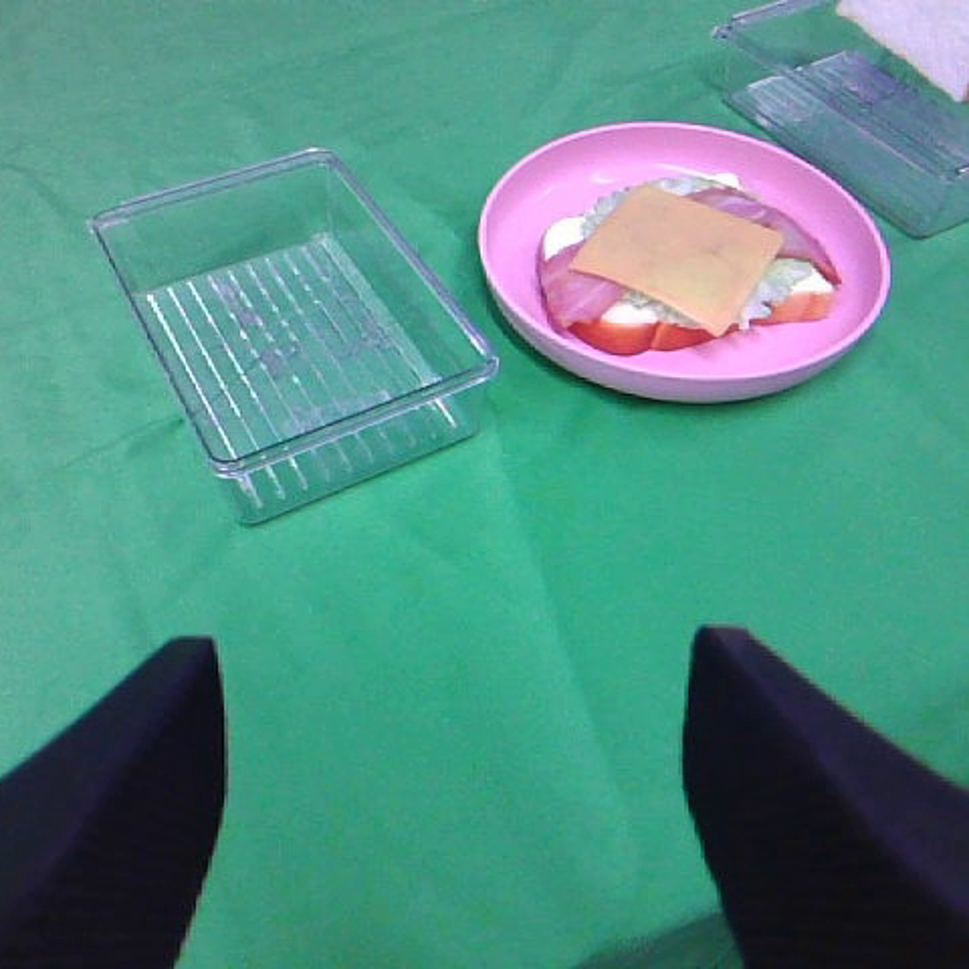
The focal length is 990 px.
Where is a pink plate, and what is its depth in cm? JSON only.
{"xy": [556, 182], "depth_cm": 57.8}
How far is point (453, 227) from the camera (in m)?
0.579
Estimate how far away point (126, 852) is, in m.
0.088
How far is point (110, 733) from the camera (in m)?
0.092
